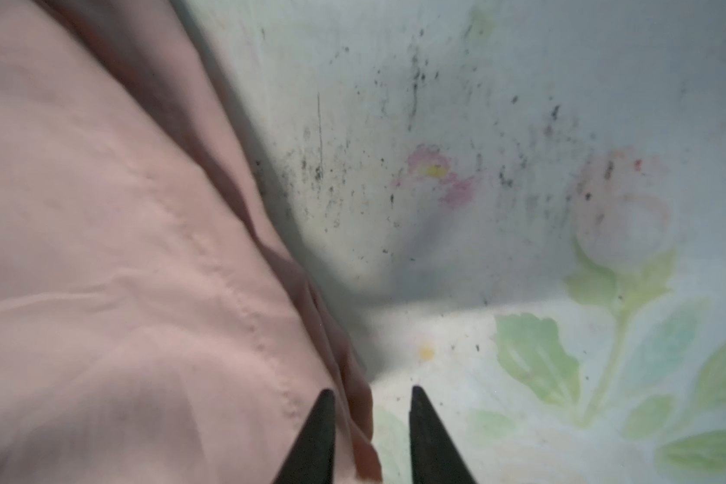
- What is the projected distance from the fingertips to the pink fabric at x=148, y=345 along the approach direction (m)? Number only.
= 0.022
